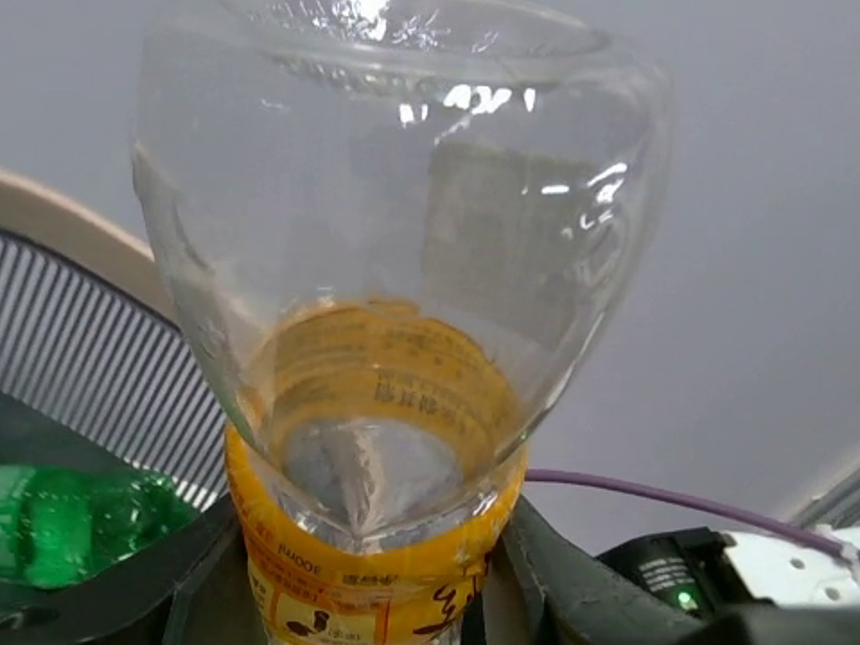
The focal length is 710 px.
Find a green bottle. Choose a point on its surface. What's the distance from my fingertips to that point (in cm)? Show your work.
Where the fingertips would meet: pixel (381, 489), depth ≈ 14.9 cm
Green bottle: pixel (35, 527), depth ≈ 36.4 cm
Ahead = object depth − fingertip depth = 36.4 − 14.9 = 21.5 cm
Right of the fingertips ≈ -18.8 cm
Down from the fingertips ≈ 4.5 cm
Total distance = √(ahead² + right² + down²) = √(21.5² + (-18.8)² + 4.5²) = 28.9 cm
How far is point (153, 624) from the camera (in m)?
0.075
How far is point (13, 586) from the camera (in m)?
0.365
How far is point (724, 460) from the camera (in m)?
0.697
